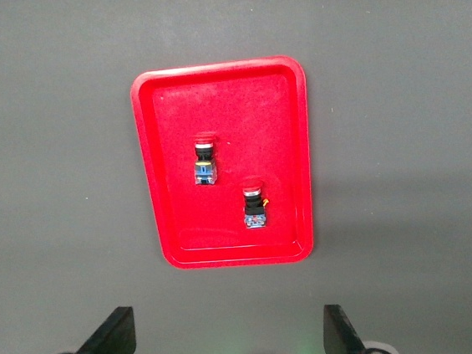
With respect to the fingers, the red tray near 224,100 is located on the left.
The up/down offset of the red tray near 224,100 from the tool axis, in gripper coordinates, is 7.6in up.
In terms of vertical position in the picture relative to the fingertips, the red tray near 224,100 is further up.
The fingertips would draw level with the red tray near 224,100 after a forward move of 14.3in.
